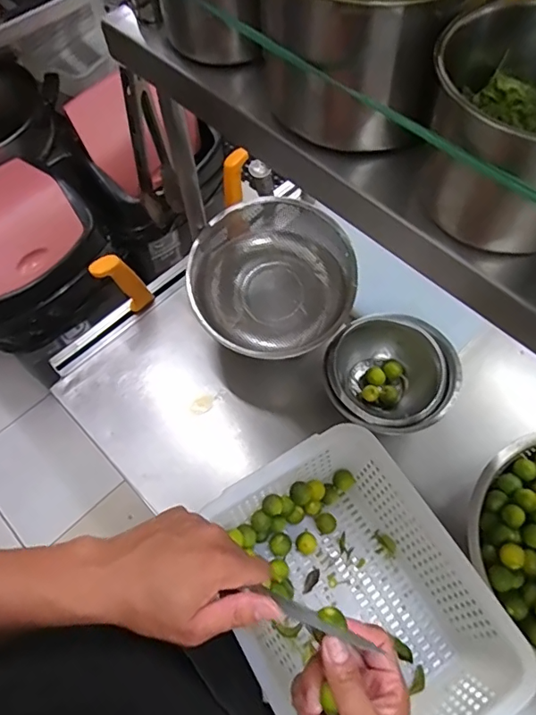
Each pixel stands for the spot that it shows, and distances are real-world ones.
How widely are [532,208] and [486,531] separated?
16.33 inches

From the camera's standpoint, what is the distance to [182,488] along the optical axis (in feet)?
2.13

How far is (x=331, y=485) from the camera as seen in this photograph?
632mm

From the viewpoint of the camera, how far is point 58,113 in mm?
1283

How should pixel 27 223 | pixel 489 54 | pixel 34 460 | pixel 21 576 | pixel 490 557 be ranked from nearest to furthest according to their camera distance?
pixel 489 54, pixel 21 576, pixel 490 557, pixel 27 223, pixel 34 460

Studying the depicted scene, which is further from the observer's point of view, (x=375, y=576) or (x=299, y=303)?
(x=299, y=303)

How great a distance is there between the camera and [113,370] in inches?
29.48

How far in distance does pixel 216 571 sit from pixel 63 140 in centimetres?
132.1

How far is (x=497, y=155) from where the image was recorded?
0.907ft

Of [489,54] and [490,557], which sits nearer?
[489,54]

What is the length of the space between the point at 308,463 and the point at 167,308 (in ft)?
1.18

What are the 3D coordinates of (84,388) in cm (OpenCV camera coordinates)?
(-26.9, 4.5, 73.2)

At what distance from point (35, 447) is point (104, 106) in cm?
99.4

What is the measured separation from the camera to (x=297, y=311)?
72.1 centimetres

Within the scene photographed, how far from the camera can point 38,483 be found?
1.46 meters

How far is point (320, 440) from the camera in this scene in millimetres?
586

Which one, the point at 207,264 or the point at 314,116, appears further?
the point at 207,264

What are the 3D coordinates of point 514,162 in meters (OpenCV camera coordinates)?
(0.135, -0.107, 0.274)

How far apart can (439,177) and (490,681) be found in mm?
473

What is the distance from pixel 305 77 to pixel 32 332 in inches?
43.67

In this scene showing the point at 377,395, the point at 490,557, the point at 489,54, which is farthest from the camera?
the point at 377,395

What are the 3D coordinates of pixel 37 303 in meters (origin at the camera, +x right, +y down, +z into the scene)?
(-0.557, -0.131, 1.209)

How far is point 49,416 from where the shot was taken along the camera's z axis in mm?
1559
